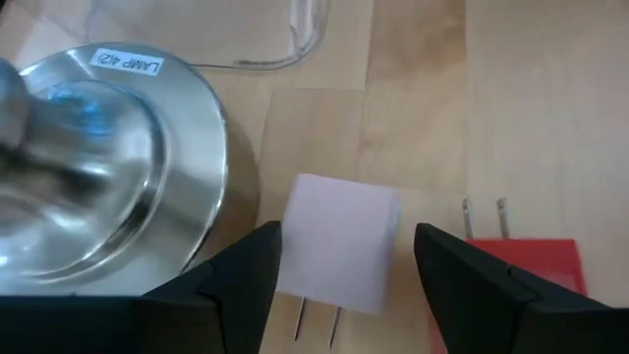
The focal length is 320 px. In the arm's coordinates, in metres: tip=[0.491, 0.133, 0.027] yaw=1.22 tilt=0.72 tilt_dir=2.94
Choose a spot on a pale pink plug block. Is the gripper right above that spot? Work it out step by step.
Pale pink plug block: pixel (338, 241)
Going straight down, the gripper lands at: (346, 235)
Offset right in the image: about -0.002 m
Offset up in the image: about -0.002 m
Image right, in the arm's axes = (cos(yaw), sin(yaw)) = (cos(1.22), sin(1.22)) = (0.344, 0.939)
Image up, in the arm's axes = (-sin(yaw), cos(yaw)) = (-0.939, 0.344)
Move = offset right * image right + offset up * image up = -0.002 * (0.344, 0.939) + (-0.002) * (-0.939, 0.344) = (0.001, -0.003) m
Target = tip + move = (0.491, 0.133) + (0.001, -0.003) = (0.492, 0.130) m
Length of the move = sqrt(0.001^2 + (-0.003)^2) = 0.003 m
Lined up (within 0.02 m)? 0.003 < 0.02, so yes
